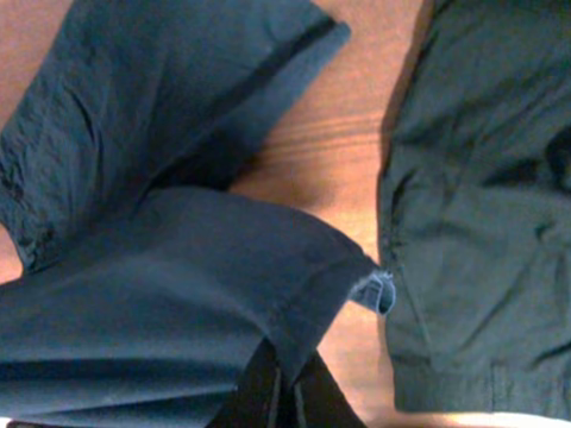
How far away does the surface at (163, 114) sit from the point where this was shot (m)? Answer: Somewhere near 0.440m.
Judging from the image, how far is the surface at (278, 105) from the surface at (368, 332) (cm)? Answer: The distance is about 25.3cm.
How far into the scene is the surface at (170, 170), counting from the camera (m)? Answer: Roughly 0.438m from the viewpoint.
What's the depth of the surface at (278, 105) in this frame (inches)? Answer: The surface at (278, 105) sits about 15.3in away.
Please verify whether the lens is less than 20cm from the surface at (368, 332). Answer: no
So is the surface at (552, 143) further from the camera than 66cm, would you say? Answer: no
